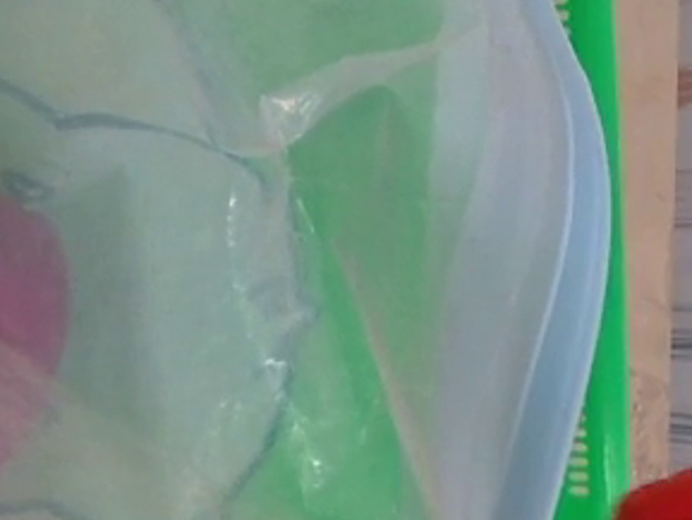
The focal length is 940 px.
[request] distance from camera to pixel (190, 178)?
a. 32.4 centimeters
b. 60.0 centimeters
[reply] a
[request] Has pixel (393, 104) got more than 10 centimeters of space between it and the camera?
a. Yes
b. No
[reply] a
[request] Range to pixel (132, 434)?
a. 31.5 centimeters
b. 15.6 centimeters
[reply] a
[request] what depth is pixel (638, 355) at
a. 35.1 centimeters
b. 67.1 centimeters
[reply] b
